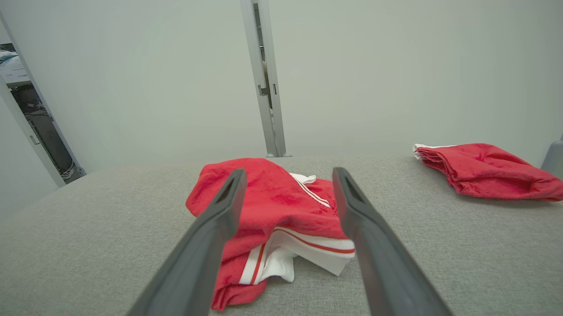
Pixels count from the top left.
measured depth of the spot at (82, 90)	883 mm
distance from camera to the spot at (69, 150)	1044 mm
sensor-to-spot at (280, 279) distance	235 mm
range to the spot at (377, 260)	64 mm
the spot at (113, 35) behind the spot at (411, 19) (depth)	158 mm
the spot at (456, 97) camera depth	674 mm
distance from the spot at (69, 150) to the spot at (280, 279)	1340 mm
